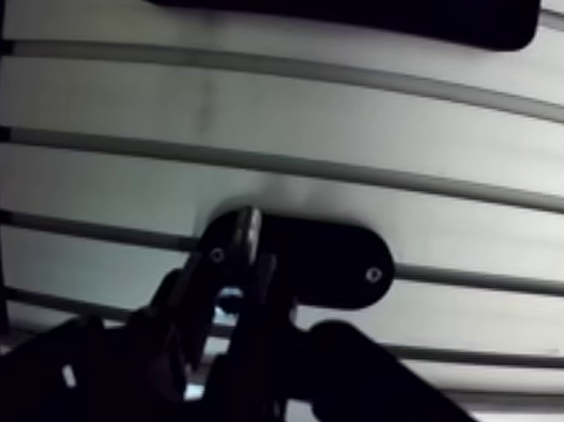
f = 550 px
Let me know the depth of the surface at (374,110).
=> 27.1 centimeters
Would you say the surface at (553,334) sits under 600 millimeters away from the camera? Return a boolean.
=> true
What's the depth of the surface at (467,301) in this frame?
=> 29.5 centimeters
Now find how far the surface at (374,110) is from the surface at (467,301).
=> 12.0 centimeters
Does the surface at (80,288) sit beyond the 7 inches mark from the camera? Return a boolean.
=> true
